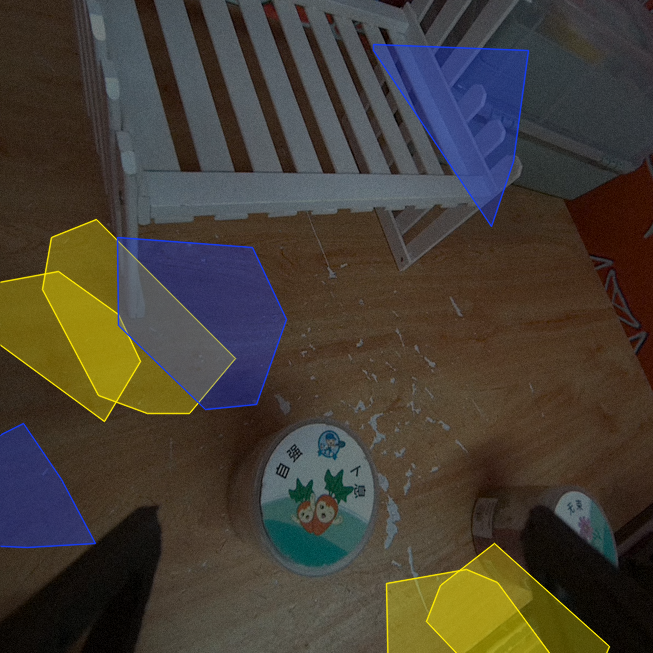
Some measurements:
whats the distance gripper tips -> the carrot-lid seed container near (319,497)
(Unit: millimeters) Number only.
138
